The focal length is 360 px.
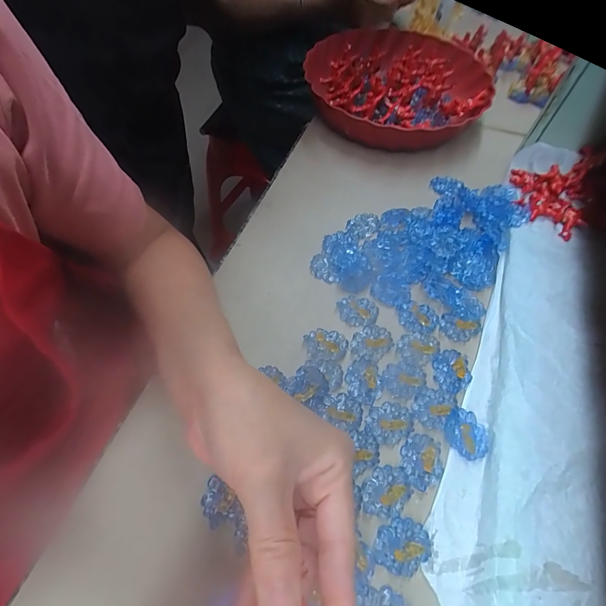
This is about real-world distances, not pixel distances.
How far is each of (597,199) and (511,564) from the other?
0.36 meters

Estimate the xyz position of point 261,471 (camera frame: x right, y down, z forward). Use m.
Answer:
(-0.017, 0.071, 0.150)

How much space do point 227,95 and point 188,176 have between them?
0.709 feet

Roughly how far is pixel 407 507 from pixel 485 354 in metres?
0.15

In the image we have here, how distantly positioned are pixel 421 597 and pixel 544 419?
0.503ft

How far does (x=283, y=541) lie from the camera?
14.8cm

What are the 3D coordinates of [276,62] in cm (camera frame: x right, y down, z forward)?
(-4.8, -43.9, 65.2)

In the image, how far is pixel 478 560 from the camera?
23.8 centimetres

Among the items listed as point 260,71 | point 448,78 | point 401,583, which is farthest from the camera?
point 260,71

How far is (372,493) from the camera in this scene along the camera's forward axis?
10.22 inches

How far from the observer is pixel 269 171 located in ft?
2.77

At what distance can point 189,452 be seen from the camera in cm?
26.8

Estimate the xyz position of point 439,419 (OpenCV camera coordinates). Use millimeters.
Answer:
(109, 92, 284)

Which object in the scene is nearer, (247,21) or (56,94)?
(56,94)

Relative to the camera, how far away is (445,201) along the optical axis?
0.40 m

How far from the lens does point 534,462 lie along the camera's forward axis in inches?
10.06

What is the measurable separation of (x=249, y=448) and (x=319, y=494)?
0.144 ft

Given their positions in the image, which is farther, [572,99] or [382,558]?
[572,99]

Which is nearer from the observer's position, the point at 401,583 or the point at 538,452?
the point at 401,583

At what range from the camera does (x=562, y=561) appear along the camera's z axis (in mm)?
228

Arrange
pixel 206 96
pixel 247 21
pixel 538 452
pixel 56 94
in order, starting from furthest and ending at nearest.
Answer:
1. pixel 206 96
2. pixel 247 21
3. pixel 538 452
4. pixel 56 94

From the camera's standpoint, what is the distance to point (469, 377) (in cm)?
30.4

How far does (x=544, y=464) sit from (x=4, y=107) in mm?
391
